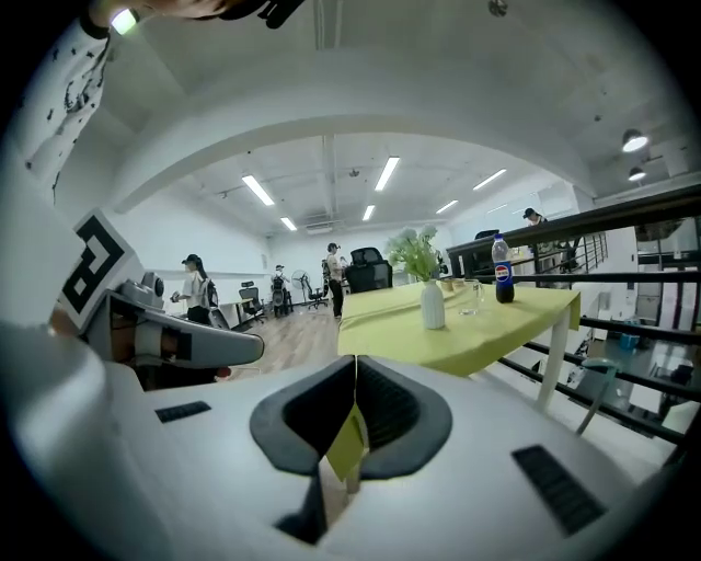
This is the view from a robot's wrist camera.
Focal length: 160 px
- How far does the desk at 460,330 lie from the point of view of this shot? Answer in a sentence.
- The distance between the lens and the desk at 460,330 is 0.346 meters.
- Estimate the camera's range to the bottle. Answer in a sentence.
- The bottle sits 0.433 meters from the camera.
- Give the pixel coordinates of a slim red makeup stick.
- I don't see the slim red makeup stick anywhere in the frame.
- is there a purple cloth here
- nope
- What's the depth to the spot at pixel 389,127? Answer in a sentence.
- The camera sees the spot at pixel 389,127 at a depth of 1.164 meters.
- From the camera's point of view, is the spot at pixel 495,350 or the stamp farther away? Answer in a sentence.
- I don't see any stamp in this image.
